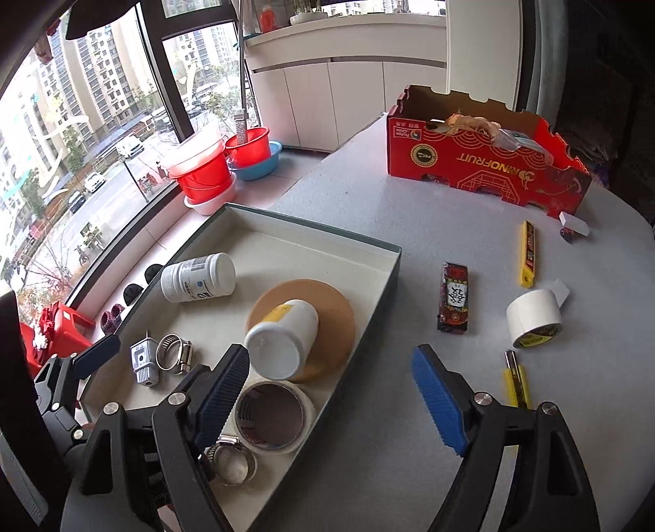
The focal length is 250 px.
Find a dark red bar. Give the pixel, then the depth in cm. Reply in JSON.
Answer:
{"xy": [455, 299], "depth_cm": 18.7}

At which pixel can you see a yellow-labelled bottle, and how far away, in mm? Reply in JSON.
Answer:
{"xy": [283, 338], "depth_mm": 123}

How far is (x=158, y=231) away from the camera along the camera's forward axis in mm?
1194

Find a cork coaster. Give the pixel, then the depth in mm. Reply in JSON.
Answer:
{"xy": [328, 307], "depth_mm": 187}

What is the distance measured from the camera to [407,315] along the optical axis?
0.650 feet

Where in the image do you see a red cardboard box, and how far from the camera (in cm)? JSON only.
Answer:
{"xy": [483, 158], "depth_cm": 23.7}

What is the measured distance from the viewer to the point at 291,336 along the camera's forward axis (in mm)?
123

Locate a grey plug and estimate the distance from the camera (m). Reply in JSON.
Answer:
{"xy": [142, 362], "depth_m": 0.172}

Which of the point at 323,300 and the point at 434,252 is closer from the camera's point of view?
the point at 323,300

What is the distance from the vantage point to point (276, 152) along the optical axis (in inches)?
52.91

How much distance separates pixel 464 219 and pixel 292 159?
1432 mm

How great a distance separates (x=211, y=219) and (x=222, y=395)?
0.23m

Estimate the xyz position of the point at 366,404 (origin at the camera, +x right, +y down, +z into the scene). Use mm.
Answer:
(25, 88, 162)

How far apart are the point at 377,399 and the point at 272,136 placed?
171.0 cm

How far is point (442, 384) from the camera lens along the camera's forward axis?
8.0 centimetres

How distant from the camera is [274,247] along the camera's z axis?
25.5 centimetres

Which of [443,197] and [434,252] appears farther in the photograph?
[443,197]

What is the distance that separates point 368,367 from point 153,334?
0.21 meters

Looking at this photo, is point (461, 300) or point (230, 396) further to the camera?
point (461, 300)

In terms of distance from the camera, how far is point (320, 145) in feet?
4.38

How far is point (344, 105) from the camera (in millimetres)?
1039

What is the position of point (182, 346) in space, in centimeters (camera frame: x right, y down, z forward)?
(-12.5, 5.6, 18.1)

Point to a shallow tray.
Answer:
[391,270]
